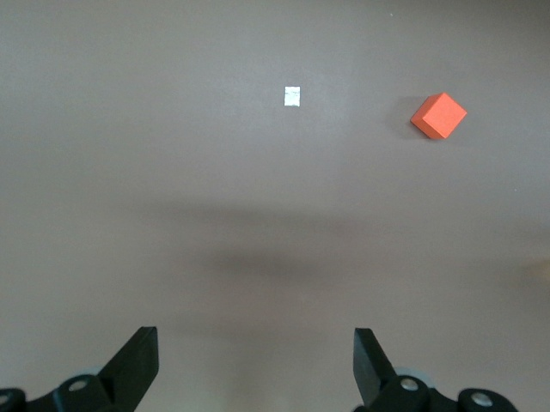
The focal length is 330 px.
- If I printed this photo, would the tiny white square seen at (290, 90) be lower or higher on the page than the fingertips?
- Higher.
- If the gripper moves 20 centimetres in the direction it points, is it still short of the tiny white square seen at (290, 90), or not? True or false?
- True.
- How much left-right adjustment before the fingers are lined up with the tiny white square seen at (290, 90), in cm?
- 3.1 centimetres right.
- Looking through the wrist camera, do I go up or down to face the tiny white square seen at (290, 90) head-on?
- Up.
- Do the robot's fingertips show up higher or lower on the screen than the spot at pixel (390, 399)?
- Higher.
